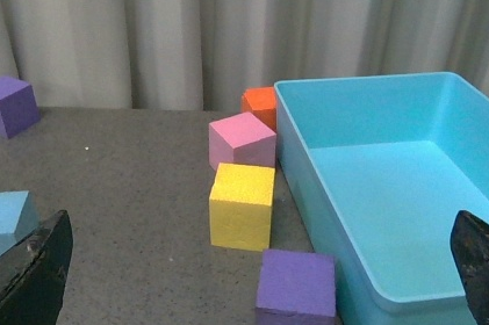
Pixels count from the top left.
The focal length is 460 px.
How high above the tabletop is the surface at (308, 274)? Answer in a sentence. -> It's 6.0 cm up.
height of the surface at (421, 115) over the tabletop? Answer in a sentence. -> It's 4.0 cm up.
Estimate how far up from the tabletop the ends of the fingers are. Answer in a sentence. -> I'd estimate 27.7 cm.
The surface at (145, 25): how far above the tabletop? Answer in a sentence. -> Its height is 12.6 cm.
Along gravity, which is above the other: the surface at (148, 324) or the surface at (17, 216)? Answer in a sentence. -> It's the surface at (17, 216).
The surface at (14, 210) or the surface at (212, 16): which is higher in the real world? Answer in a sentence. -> It's the surface at (212, 16).
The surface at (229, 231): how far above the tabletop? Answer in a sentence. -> Its height is 2.3 cm.
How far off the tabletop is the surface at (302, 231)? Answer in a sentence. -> Its height is 0.0 cm.
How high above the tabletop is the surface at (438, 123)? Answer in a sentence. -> Its height is 2.9 cm.
